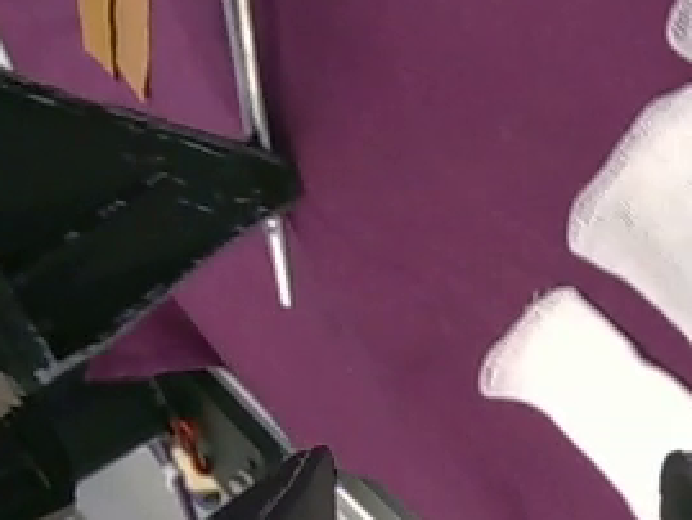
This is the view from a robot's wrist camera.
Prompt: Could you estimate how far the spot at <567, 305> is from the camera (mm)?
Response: 247 millimeters

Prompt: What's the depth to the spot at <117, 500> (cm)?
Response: 76.4 centimeters

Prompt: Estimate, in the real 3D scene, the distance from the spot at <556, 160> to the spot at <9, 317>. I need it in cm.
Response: 12.3 centimeters

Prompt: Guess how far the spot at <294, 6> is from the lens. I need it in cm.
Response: 28.9 centimeters

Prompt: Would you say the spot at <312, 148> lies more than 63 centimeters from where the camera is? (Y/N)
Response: N

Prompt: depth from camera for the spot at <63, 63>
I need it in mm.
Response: 449 millimeters

